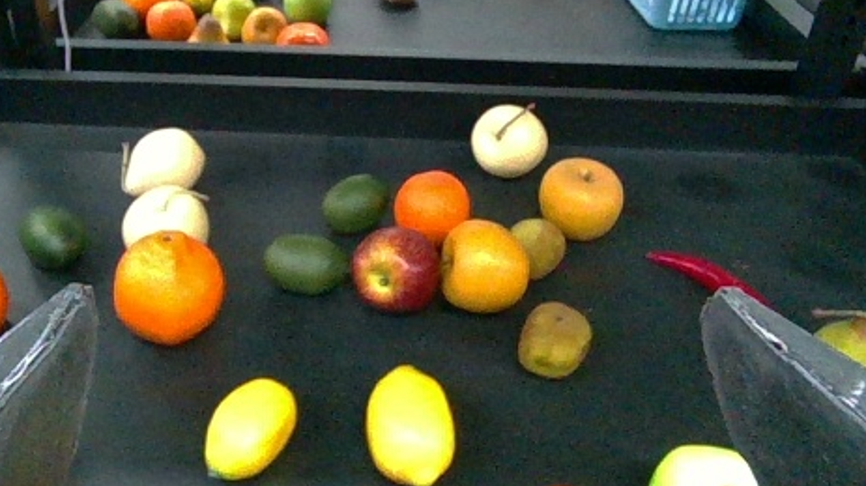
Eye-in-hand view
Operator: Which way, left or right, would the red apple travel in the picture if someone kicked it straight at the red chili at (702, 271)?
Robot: Right
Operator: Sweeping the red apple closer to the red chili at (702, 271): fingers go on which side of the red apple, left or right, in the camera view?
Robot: Left
